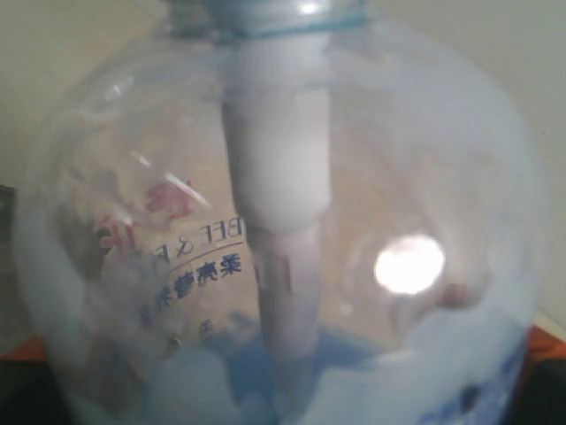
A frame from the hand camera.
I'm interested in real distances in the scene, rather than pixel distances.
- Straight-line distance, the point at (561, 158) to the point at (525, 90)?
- about 5.2 cm
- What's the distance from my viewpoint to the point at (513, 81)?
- about 31.0 cm
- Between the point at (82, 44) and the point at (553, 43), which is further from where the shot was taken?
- the point at (82, 44)
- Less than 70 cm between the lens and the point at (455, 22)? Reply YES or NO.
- YES
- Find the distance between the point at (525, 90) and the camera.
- about 30.6 cm
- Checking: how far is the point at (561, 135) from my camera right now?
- about 29.9 cm
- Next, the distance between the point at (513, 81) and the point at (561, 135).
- about 4.9 cm
